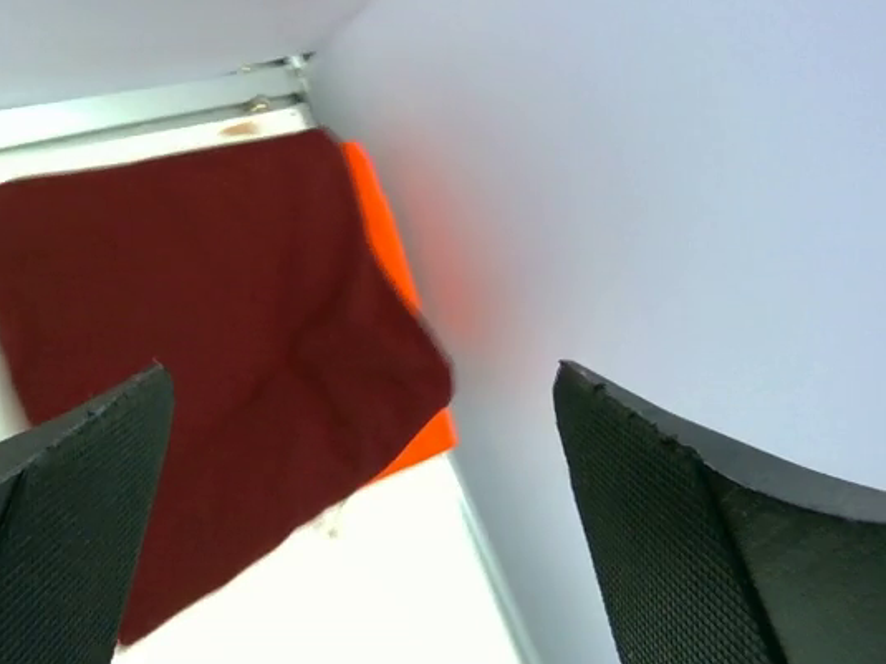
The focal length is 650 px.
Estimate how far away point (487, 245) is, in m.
0.424
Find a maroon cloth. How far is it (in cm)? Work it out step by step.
Pixel: (221, 265)
Opposite edges: (141, 163), (295, 527)
Apparent span = √((295 − 141)² + (527 − 163)²) = 395 px
Physical span ≈ 22.7 cm
Depth = focal length × physical span ÷ apparent span = 650 × 22.7 ÷ 395 = 37.4 cm
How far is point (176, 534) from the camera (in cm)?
31.9
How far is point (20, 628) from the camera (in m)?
0.086
